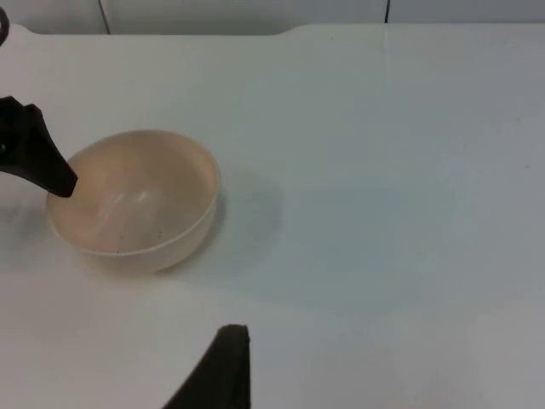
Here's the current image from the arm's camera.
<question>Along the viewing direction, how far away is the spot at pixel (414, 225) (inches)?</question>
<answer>Roughly 19 in.</answer>
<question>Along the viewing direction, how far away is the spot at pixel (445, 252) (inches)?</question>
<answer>Roughly 18 in.</answer>
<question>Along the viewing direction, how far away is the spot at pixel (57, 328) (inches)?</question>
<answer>Roughly 17 in.</answer>
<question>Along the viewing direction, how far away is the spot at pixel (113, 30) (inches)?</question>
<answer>Roughly 30 in.</answer>
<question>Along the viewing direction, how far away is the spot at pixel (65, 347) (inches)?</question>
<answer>Roughly 17 in.</answer>
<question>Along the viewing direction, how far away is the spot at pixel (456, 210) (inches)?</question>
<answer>Roughly 19 in.</answer>
